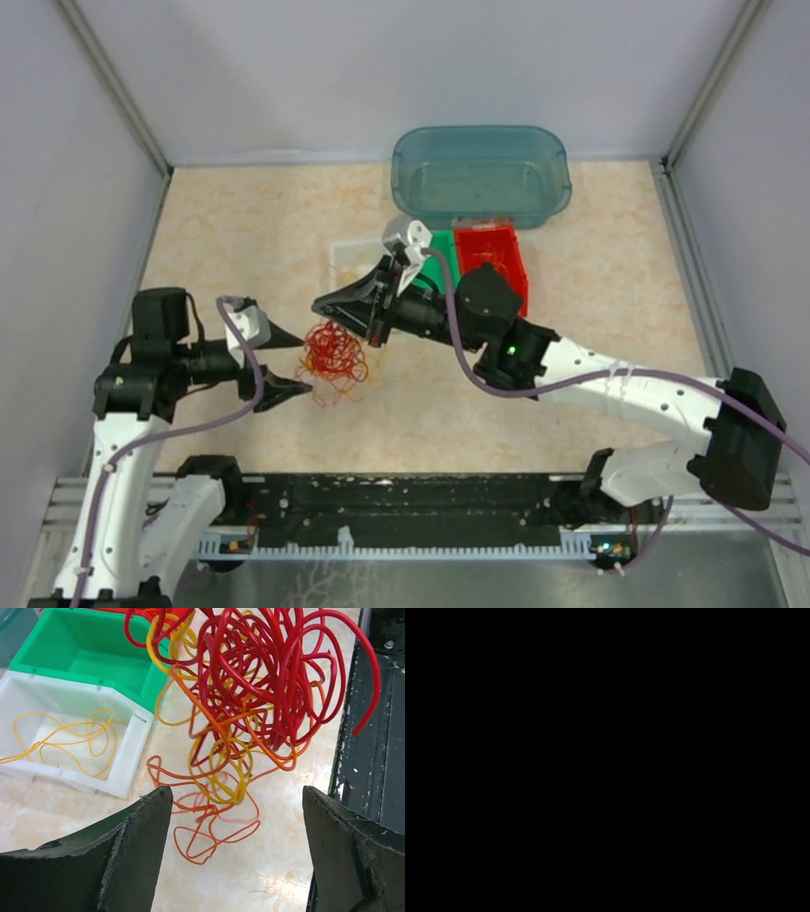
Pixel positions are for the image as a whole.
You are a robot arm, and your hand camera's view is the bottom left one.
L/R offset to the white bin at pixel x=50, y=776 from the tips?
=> The left/right displacement of the white bin at pixel x=50, y=776 relative to the tool tip is 0.202 m to the left.
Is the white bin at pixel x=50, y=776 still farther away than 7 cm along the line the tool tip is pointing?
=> yes
